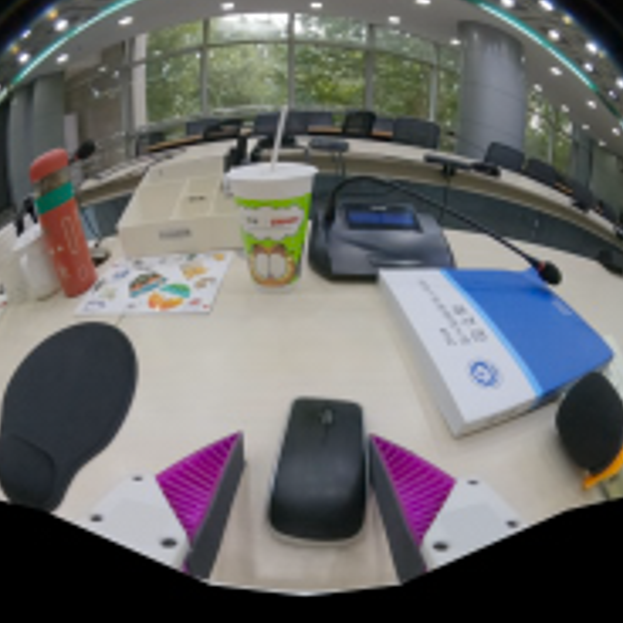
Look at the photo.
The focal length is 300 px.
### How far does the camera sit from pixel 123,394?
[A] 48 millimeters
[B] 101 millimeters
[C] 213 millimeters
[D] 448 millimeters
[C] 213 millimeters

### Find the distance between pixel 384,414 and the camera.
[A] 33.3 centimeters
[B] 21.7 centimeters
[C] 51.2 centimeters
[B] 21.7 centimeters

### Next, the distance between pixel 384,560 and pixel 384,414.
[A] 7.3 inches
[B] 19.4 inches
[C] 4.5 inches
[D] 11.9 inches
[C] 4.5 inches

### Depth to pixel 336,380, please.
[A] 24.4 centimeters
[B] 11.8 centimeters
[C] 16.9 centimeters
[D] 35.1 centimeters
[A] 24.4 centimeters

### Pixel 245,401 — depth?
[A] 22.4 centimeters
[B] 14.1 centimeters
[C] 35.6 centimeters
[A] 22.4 centimeters

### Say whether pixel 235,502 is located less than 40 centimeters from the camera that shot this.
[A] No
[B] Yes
[B] Yes

